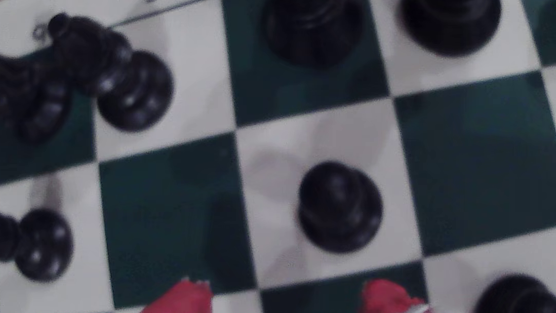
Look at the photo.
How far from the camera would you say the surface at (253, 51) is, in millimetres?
156
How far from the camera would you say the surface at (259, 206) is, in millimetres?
147
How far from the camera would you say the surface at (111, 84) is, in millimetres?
137
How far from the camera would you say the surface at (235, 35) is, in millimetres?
158
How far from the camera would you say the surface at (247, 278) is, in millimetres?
143
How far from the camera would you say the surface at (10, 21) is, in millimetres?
176
